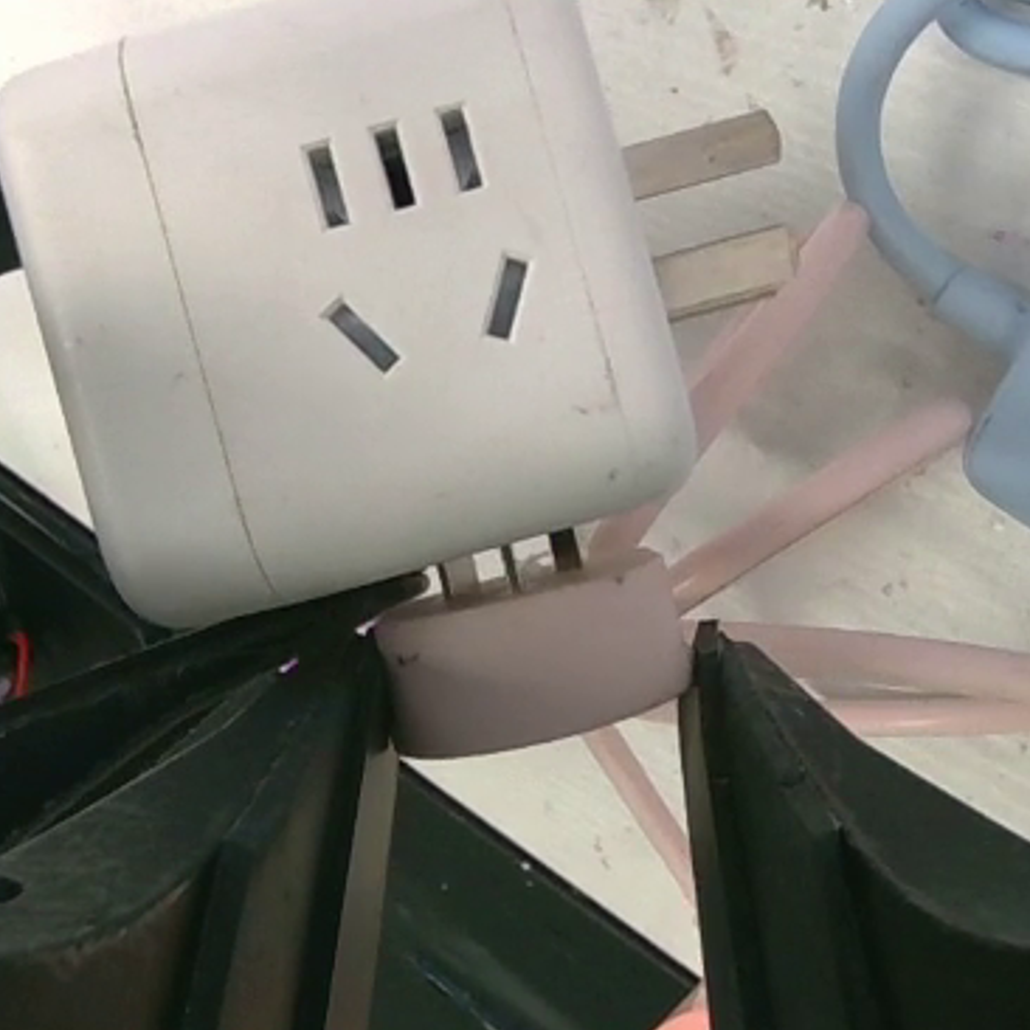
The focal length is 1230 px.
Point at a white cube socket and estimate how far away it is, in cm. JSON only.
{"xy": [316, 173], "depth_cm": 10.6}
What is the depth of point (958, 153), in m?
0.210
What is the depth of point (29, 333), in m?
0.403
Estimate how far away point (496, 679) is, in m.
0.123
